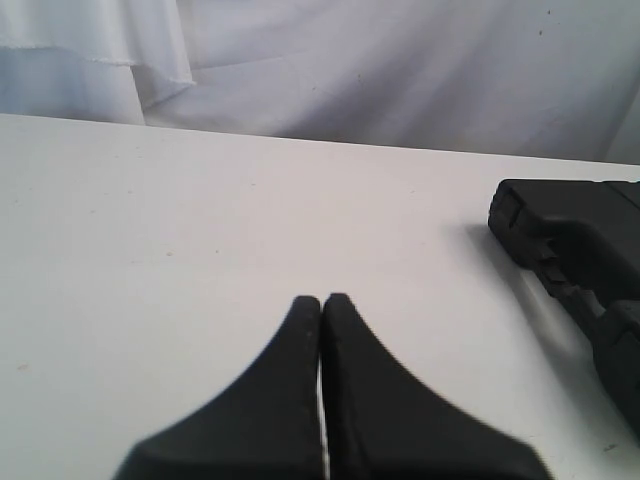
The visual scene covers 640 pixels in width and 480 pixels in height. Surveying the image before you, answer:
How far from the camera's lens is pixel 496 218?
0.491m

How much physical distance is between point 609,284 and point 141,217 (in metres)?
0.430

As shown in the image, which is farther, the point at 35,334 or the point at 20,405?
the point at 35,334

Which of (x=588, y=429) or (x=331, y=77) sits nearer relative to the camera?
(x=588, y=429)

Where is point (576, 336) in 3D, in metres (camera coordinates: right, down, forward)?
(0.205, 0.094, 0.394)

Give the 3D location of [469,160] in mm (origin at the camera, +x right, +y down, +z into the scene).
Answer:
(205, -78, 669)

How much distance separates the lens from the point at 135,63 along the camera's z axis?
0.821 meters

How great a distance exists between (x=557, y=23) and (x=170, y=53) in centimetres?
62.8

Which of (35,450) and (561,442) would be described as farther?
(561,442)

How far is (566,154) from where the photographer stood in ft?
2.929

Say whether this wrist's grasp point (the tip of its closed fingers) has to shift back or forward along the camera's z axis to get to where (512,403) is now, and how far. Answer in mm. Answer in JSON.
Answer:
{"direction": "forward", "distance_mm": 218}

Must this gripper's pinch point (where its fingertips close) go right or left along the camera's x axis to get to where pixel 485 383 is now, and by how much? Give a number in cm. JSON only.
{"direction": "right", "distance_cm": 11.6}

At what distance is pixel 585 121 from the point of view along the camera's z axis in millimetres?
860

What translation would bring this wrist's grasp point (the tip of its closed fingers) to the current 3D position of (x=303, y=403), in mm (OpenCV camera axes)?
(-4, -6, -50)

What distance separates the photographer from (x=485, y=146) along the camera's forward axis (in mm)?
908

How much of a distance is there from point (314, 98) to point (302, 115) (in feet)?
0.120

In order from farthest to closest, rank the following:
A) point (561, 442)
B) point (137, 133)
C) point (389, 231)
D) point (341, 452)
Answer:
point (137, 133) > point (389, 231) > point (561, 442) > point (341, 452)

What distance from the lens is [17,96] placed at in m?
0.828

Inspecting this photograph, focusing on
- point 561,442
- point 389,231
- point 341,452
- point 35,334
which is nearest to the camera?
point 341,452

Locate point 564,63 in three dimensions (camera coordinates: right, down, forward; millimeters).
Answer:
(407, -255, 822)

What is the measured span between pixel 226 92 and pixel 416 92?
33.3cm

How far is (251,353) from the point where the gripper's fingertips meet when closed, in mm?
256

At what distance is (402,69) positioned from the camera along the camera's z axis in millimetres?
834

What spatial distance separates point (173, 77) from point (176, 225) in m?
0.429

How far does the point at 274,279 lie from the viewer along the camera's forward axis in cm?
43.4

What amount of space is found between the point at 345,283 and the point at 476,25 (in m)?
0.566

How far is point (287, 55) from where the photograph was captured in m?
0.833
